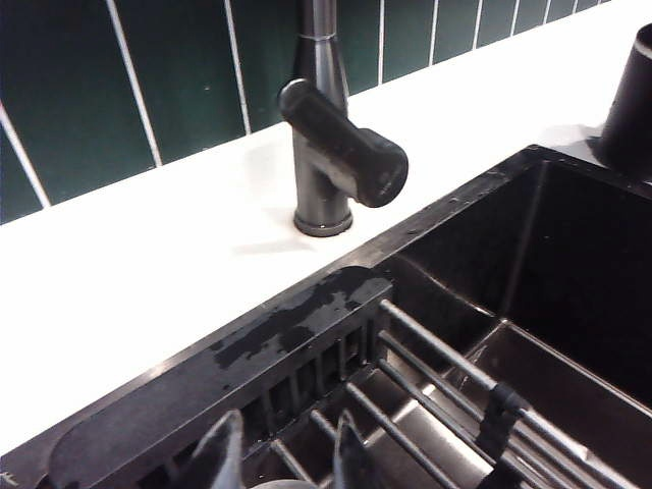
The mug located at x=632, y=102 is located 44.9 centimeters from the end effector's fingertips.
